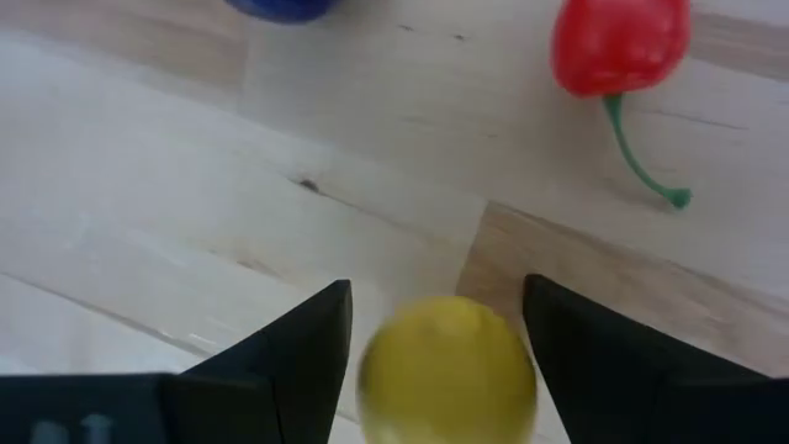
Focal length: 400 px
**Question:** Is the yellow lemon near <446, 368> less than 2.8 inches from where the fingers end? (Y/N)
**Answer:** Y

